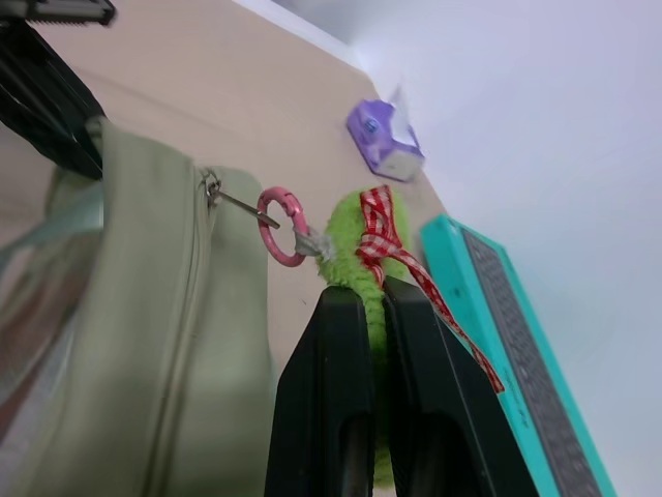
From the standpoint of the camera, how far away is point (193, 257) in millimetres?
132

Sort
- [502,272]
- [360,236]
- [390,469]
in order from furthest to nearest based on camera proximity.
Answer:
[502,272]
[360,236]
[390,469]

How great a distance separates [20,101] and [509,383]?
0.461 m

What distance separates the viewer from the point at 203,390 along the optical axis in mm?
111

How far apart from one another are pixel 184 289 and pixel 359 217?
0.192ft

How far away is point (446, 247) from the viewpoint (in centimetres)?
54.0

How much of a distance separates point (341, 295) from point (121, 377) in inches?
2.27

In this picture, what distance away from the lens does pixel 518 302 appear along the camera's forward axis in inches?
22.08

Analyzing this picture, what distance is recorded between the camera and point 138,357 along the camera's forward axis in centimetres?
10.2

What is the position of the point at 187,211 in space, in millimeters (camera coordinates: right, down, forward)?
(-44, -12, 134)

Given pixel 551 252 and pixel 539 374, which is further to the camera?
pixel 551 252

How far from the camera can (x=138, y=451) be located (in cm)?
9.2

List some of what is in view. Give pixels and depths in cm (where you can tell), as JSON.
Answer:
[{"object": "pink ring", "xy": [279, 225]}, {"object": "green plush keychain", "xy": [352, 255], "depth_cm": 9.4}]

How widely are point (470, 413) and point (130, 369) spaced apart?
79 millimetres

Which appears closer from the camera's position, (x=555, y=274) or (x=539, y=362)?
(x=539, y=362)

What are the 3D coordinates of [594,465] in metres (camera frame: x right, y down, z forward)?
(0.297, 0.239, 0.450)

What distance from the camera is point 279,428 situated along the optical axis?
6.1 centimetres

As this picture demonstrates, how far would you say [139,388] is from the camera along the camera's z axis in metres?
0.098
